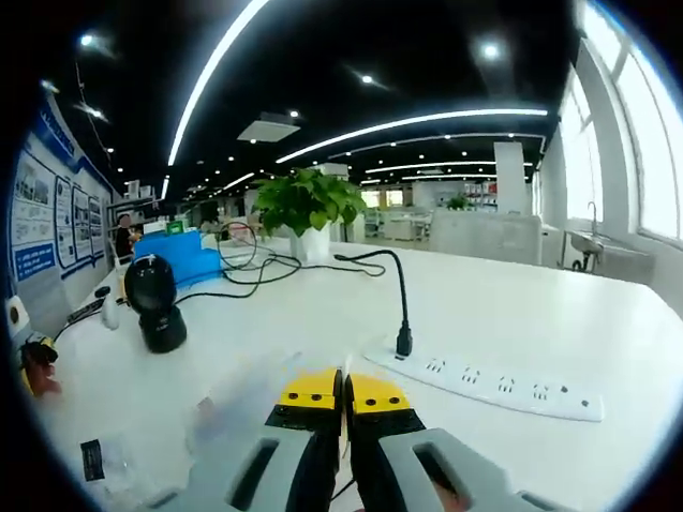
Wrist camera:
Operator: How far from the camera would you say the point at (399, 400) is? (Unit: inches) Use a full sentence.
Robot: From the lens, the point at (399, 400) is about 3.0 inches away.
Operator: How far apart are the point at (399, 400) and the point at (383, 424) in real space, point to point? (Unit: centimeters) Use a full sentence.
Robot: The straight-line distance between the point at (399, 400) and the point at (383, 424) is 1.8 centimeters.
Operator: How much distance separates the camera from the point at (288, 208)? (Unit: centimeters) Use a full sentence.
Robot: The camera is separated from the point at (288, 208) by 65.9 centimeters.
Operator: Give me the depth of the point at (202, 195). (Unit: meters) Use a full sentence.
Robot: The distance from the camera to the point at (202, 195) is 5.556 meters.
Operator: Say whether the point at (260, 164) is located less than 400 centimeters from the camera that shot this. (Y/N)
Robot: N
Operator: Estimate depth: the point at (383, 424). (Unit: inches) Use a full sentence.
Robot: The z-distance from the camera to the point at (383, 424) is 2.4 inches.
